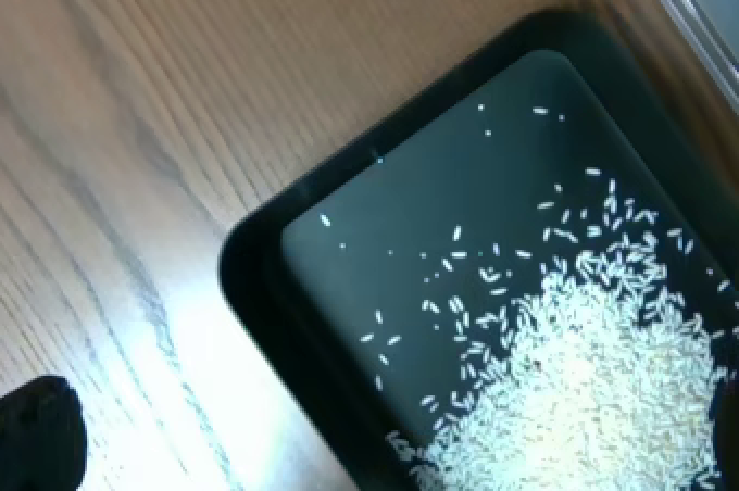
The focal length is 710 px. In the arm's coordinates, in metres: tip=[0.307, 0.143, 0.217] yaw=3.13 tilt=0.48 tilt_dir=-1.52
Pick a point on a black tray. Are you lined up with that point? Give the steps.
Black tray: pixel (331, 261)
Where the gripper would land: (406, 249)
Gap right in the image ≈ -0.034 m
Gap up in the image ≈ -0.005 m
Image right, in the arm's axes = (cos(yaw), sin(yaw)) = (cos(3.13), sin(3.13)) = (-1.000, 0.012)
Image up, in the arm's axes = (-sin(yaw), cos(yaw)) = (-0.012, -1.000)
Move = gap right · image right + gap up · image up = -0.034 · (-1.000, 0.012) + (-0.005) · (-0.012, -1.000) = (0.034, 0.005) m
Target = tip + move = (0.307, 0.143) + (0.034, 0.005) = (0.341, 0.148) m
Distance to move = √(0.034² + 0.005²) = 0.034 m
Lined up (within 0.02 m)? 0.034 ≥ 0.02, so no
